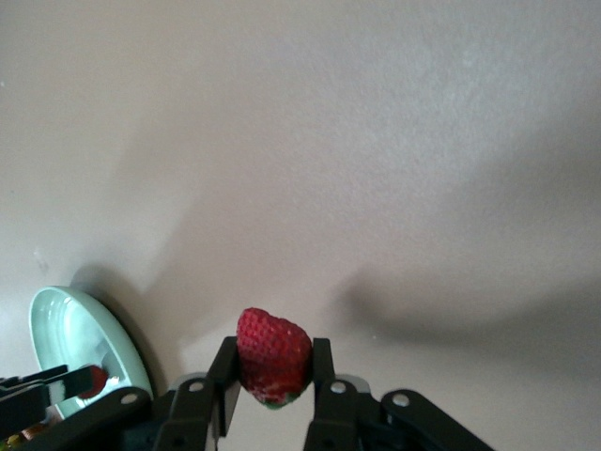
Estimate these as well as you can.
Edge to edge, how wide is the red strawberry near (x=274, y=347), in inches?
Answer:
about 1.1 inches
